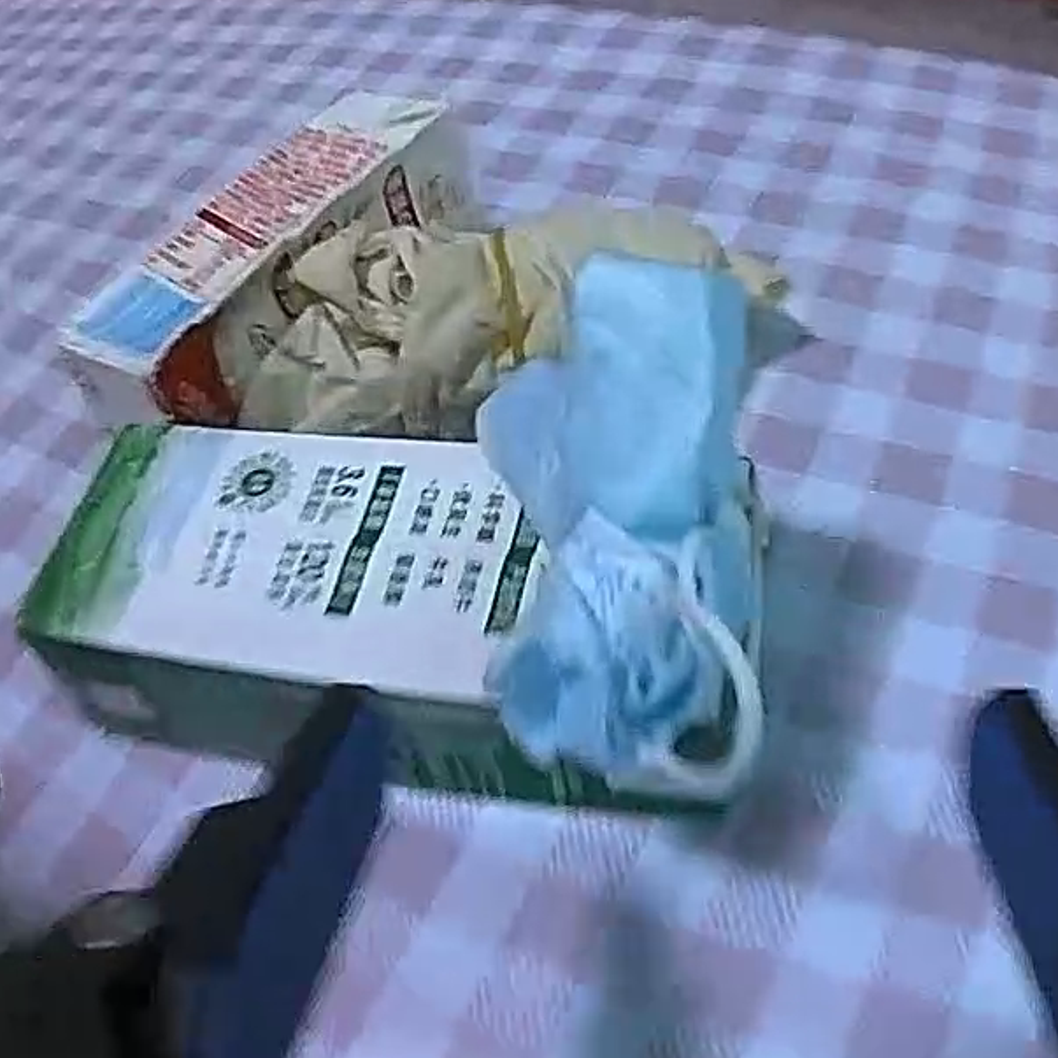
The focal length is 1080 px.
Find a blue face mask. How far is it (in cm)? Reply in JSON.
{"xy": [616, 439], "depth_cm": 14.1}
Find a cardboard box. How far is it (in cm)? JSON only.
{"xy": [167, 344], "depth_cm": 20.4}
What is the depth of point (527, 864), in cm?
17.3
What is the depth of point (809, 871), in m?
0.168
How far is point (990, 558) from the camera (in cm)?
21.2
